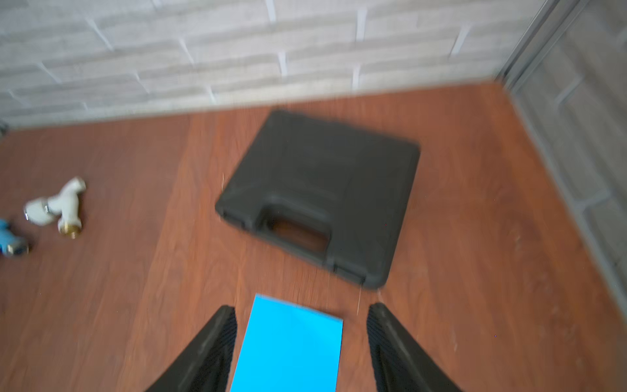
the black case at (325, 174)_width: 0.229 m
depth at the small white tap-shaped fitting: 0.371 m
